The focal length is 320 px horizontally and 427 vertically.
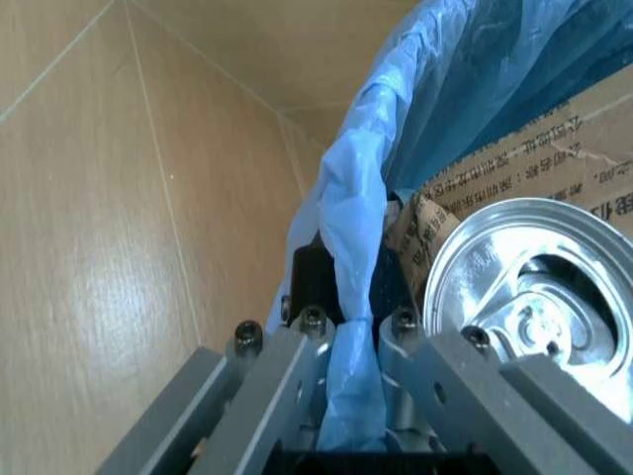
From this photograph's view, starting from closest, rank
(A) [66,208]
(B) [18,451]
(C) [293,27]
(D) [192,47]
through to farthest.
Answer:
1. (B) [18,451]
2. (A) [66,208]
3. (D) [192,47]
4. (C) [293,27]

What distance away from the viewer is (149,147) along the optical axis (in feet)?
1.055

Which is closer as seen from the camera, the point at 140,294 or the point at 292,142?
the point at 140,294

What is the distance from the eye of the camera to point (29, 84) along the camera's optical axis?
29.5cm

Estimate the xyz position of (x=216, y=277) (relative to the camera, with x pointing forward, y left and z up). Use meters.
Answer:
(0.312, 0.096, -0.028)

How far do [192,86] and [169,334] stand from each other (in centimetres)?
20.5

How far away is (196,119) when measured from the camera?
34.8 centimetres

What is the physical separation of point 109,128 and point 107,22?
0.098 meters

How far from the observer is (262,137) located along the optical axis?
37.2 centimetres

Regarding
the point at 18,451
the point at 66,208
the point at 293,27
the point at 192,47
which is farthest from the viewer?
the point at 293,27

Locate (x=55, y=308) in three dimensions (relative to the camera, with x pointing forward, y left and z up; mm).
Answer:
(258, 211, -42)

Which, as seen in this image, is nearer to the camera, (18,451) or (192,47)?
(18,451)

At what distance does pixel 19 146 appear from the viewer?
0.916 feet

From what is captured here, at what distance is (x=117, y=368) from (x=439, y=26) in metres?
0.295

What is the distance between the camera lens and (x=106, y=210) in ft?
0.956

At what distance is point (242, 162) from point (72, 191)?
15.8 cm

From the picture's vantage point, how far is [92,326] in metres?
0.264

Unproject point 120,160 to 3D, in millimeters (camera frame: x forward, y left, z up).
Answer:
(308, 188, 57)

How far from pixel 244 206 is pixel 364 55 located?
26.1cm

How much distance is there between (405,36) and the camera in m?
0.147

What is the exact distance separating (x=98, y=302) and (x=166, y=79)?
0.619ft

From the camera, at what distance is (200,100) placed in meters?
0.355
